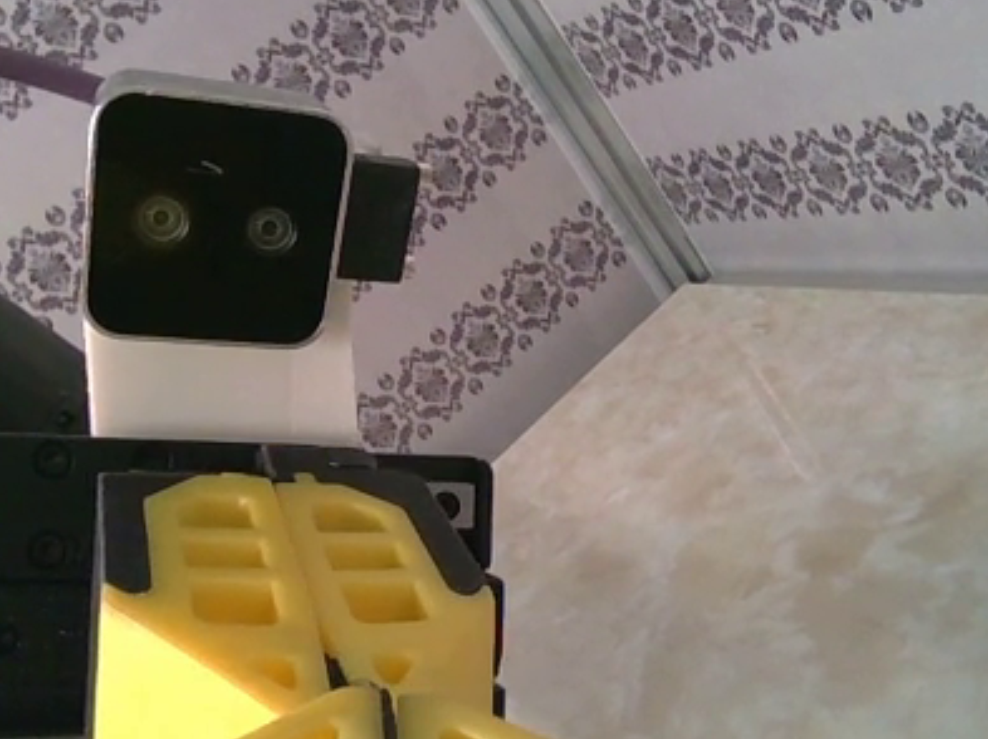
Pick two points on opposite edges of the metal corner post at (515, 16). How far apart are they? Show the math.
True size: about 4.9 cm
Opposite edges: (488, 34), (539, 1)
Size in pixels = sqrt((539 - 488)^2 + (34 - 1)^2) = 61 px
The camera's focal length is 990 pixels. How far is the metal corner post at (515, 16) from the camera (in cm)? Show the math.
Distance from the camera = focal length * true size / size in pixels = 990 * 4.9 / 61 = 79.5 cm
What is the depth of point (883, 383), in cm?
57.6
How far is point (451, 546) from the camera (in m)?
0.143
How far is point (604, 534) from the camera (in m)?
0.634
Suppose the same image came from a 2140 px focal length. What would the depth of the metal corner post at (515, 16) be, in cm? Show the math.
Distance from the camera = focal length * true size / size in pixels = 2140 * 4.9 / 61 = 171.9 cm
